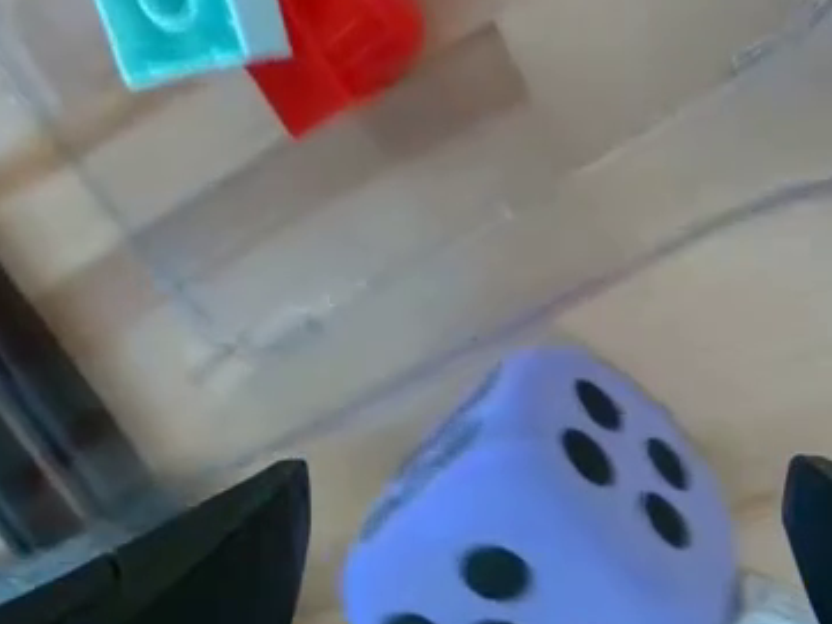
To aim the arm at the teal brick seen at (174, 1), jog it 77 millimetres left and 73 millimetres up.
In the gripper's frame, the red brick seen at (339, 51) sits relative to its pointing line, up or down, at 63 millimetres up.
Aiming the end effector at the purple die seen at (535, 558) requires, in the camera image, a move down.
The lateral shift required before the jaws line up with the red brick seen at (339, 51) is 44 millimetres left.
Along where the gripper points, the separation between its tips and the teal brick seen at (174, 1) is 78 millimetres.
The red brick seen at (339, 51) lies ahead of the gripper tips, along the gripper axis, by 93 millimetres.
